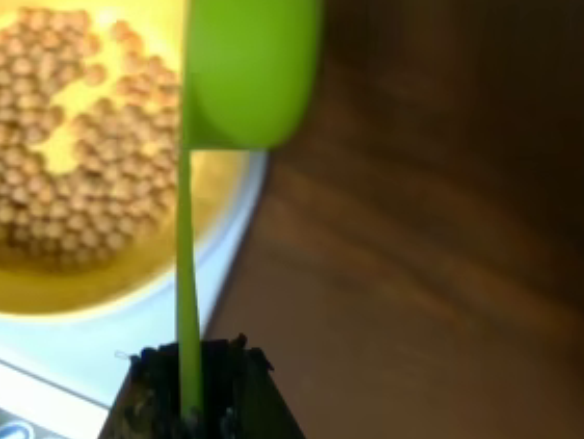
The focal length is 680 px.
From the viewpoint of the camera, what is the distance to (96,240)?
21.9 centimetres

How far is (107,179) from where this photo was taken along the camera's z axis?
222mm

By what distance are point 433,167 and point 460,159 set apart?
0.012 m

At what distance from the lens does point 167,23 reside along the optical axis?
0.703ft

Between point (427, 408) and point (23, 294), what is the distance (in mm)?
163

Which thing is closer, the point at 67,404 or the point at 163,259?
the point at 163,259

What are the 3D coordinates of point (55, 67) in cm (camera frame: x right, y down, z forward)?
(-8.1, -5.2, 22.0)

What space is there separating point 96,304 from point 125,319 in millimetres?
58

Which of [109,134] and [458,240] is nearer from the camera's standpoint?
[109,134]

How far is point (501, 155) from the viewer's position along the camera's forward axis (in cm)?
29.2

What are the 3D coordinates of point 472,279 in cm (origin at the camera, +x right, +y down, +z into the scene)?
(7.0, 2.3, 28.4)

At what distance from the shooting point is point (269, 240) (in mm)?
272

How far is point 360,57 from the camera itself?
11.27 inches

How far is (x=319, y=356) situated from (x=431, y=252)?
0.061 meters

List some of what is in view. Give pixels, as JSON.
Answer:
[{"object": "green scoop", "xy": [252, 26]}]

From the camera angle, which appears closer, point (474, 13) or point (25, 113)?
point (25, 113)

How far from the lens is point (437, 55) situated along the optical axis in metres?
0.292

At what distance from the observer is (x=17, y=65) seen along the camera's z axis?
216mm
